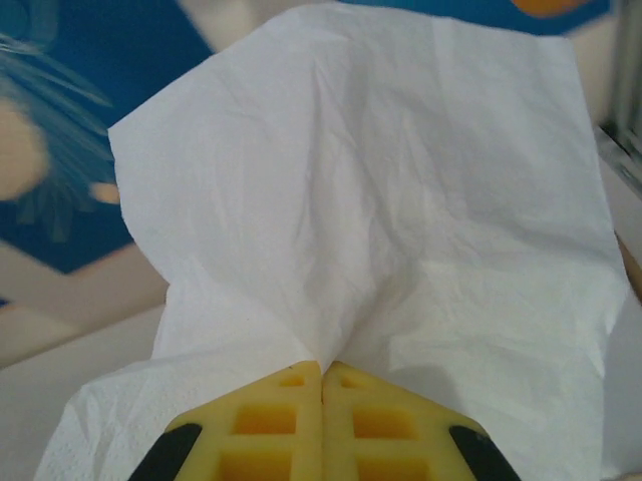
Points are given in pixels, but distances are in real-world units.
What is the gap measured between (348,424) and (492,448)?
22 millimetres

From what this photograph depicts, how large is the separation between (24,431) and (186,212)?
76.4 cm

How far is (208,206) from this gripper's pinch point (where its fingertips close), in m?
0.066

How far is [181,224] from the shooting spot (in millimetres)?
133

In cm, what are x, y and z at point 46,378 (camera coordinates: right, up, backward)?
(-49.4, -25.0, -70.8)

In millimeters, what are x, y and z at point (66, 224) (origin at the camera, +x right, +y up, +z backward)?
(-348, 22, -539)

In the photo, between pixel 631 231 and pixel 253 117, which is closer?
pixel 253 117

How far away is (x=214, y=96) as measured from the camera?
132mm

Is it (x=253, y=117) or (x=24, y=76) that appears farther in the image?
(x=24, y=76)

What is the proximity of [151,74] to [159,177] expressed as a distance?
0.323 metres

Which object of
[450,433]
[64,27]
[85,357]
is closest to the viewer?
[450,433]

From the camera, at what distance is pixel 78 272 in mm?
614

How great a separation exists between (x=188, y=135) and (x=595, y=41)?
48.9cm

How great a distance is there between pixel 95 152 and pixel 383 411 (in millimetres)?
494

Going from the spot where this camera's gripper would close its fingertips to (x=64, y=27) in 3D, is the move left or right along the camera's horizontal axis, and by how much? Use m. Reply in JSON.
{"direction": "left", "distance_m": 0.235}

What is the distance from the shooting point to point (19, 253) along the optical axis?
1.863 feet

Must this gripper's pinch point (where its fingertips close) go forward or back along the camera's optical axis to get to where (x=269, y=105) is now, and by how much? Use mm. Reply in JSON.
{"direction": "forward", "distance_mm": 28}

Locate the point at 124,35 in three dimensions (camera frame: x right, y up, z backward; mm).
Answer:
(-184, 194, -369)

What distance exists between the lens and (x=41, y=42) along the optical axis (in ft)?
1.203

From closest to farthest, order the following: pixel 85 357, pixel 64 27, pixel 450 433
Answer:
pixel 450 433 < pixel 64 27 < pixel 85 357

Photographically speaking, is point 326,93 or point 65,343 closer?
point 326,93

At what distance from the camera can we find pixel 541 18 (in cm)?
40.2

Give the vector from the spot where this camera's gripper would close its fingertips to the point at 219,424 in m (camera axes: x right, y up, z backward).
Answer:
(-0.018, 0.004, 0.030)

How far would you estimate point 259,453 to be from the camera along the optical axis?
0.192ft

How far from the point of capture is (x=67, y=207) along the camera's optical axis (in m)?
0.516

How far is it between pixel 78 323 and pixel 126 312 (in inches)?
3.86

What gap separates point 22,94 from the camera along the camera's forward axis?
400 millimetres
